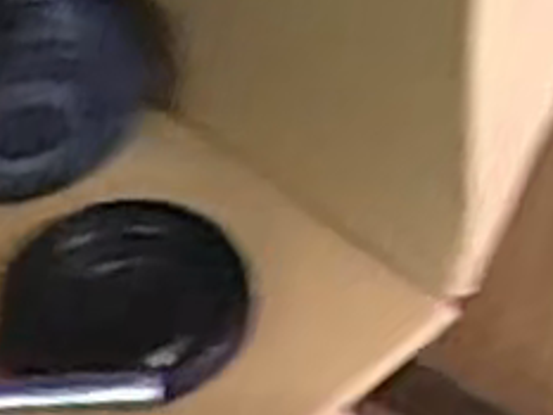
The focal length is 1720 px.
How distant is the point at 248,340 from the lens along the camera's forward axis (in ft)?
2.75

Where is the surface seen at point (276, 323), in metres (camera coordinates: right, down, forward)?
(0.000, 0.057, 0.848)

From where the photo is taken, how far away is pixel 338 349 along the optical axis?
83.4 cm

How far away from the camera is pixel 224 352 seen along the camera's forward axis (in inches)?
32.79

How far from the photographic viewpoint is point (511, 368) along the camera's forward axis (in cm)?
110.5

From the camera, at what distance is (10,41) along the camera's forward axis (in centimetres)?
86.8

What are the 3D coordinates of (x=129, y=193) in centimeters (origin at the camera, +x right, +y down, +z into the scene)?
(-7.7, -0.8, 90.3)

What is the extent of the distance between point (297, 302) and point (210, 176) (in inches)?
4.04

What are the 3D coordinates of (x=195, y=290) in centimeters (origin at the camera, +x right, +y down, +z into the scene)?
(-4.0, 4.1, 85.5)

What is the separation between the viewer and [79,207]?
2.981ft

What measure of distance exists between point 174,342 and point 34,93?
155 millimetres

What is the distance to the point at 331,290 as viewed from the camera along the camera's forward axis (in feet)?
2.84

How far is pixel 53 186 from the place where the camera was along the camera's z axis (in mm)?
918

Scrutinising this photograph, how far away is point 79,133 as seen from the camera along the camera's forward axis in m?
0.91
